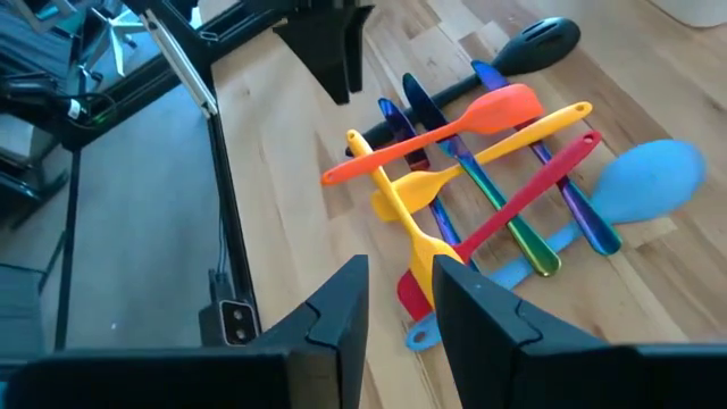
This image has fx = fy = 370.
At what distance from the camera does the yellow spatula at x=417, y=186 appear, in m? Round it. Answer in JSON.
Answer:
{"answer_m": 0.33}
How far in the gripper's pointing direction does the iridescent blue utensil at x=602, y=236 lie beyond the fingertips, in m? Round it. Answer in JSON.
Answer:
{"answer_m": 0.15}
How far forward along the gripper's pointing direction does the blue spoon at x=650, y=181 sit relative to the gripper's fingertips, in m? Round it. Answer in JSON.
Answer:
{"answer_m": 0.18}
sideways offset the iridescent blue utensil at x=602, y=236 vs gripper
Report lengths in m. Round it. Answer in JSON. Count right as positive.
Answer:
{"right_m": 0.16}
